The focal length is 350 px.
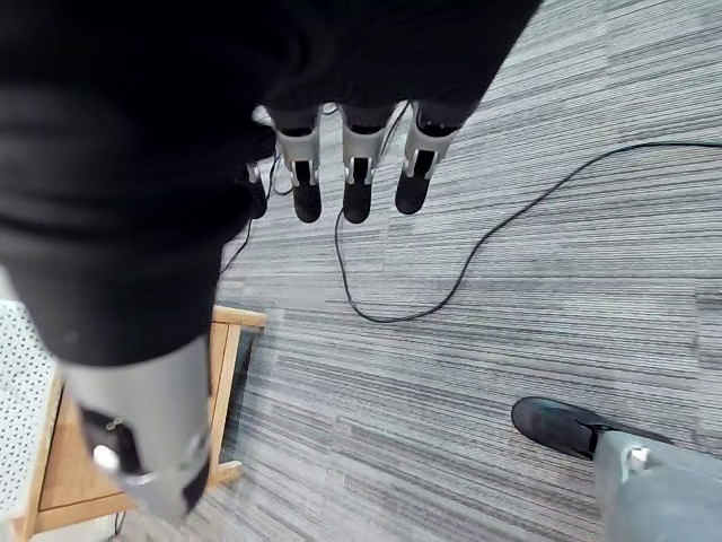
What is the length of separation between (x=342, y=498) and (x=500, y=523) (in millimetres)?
280

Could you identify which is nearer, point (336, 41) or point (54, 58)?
point (54, 58)

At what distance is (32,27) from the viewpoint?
3.9 centimetres

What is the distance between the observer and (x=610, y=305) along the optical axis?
1.551 feet

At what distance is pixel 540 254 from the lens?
0.535 meters

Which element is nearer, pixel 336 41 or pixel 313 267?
pixel 336 41

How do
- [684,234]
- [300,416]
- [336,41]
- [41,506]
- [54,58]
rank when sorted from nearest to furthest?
1. [54,58]
2. [336,41]
3. [684,234]
4. [41,506]
5. [300,416]

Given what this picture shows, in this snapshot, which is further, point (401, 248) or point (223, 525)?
point (223, 525)

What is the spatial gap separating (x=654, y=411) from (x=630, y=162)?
0.333m

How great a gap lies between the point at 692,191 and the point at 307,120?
0.551 meters

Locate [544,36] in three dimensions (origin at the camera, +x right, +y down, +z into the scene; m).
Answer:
(0.325, -0.432, 0.600)

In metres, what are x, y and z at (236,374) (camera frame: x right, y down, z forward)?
(-0.302, 0.215, 0.914)

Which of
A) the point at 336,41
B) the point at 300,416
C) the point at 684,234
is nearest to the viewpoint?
the point at 336,41

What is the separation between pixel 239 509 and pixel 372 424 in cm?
42.3

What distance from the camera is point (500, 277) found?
56.5 cm

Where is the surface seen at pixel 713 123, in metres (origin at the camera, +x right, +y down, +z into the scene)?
(0.466, -0.217, 0.449)

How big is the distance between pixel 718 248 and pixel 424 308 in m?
0.383

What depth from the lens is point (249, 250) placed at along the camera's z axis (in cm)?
98.5

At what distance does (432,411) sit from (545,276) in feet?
0.911

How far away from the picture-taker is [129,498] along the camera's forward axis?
62.8cm

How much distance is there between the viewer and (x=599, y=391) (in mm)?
462

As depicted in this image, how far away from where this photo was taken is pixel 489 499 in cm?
51.8

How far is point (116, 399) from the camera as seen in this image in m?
0.067
